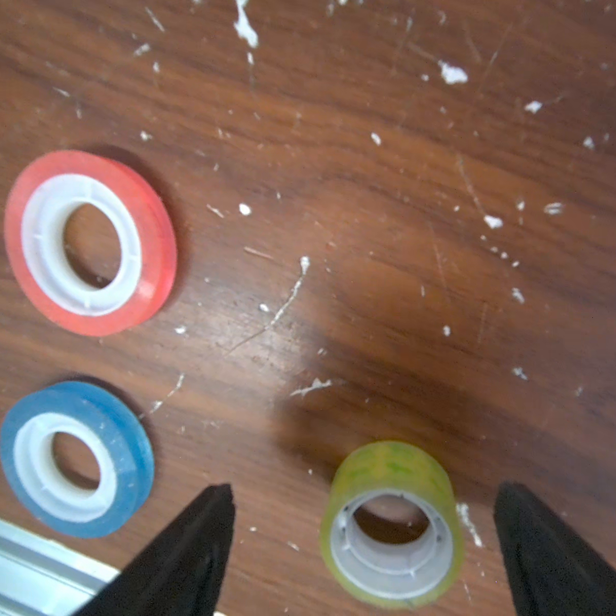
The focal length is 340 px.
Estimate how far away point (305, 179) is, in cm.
10.6
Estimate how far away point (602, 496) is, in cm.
11.0
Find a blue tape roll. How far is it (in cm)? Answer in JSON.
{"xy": [73, 407], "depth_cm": 12.0}
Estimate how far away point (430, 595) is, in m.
0.110
